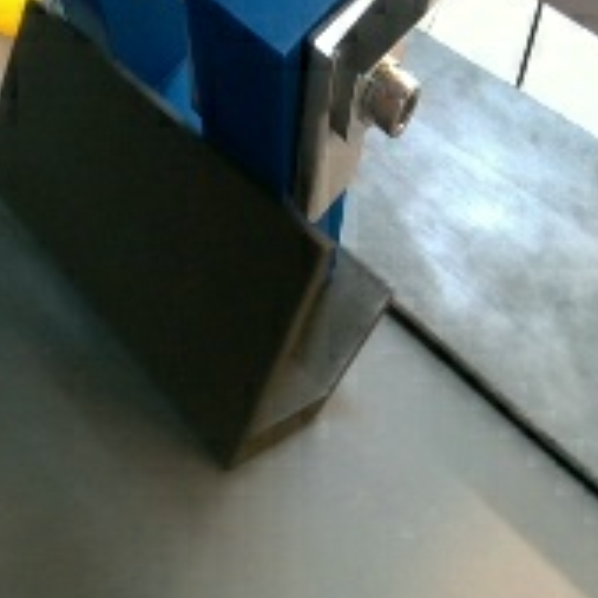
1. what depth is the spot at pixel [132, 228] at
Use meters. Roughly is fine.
Somewhere near 0.15 m.
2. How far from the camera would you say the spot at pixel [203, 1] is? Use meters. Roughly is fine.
Its depth is about 0.11 m.
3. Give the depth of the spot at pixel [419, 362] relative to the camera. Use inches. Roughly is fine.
Around 12 in.
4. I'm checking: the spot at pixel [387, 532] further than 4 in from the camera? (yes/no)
Yes.
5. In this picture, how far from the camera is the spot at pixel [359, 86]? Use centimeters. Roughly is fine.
That's 11 cm.
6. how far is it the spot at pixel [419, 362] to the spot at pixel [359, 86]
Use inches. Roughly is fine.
About 9 in apart.
